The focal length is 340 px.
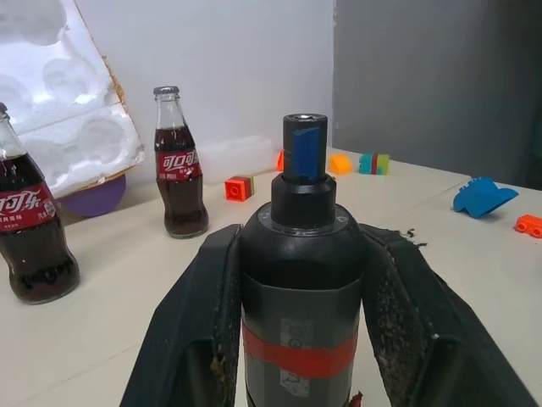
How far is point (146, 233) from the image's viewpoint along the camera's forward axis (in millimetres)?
447

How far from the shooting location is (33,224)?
29.7 centimetres

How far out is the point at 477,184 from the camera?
16.66 inches

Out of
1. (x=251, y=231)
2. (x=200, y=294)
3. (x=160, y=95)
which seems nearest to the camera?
(x=200, y=294)

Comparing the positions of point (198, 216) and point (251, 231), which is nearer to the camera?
point (251, 231)

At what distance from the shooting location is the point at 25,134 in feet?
1.366

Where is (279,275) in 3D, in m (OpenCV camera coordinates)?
(0.002, 0.016, 0.078)

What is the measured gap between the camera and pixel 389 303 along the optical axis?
7.1 cm

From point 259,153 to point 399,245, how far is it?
60.5 cm

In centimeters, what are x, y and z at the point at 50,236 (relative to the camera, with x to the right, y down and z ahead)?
(-20.7, 2.9, 31.1)

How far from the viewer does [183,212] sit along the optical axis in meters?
0.422

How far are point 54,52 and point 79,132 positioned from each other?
10.9 cm

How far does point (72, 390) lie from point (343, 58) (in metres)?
0.869

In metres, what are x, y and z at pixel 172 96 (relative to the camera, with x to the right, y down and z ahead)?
(-0.115, -0.127, 0.389)

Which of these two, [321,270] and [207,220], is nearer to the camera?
[321,270]

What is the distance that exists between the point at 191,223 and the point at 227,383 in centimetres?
37.4

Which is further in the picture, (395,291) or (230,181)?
(230,181)

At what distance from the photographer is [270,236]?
80 millimetres

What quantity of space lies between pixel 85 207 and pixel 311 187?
19.72 inches

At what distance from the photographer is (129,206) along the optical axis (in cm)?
54.0

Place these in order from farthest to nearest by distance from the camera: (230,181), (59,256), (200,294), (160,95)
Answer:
(230,181)
(160,95)
(59,256)
(200,294)

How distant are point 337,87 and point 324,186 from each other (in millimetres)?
882

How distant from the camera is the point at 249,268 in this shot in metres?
0.083
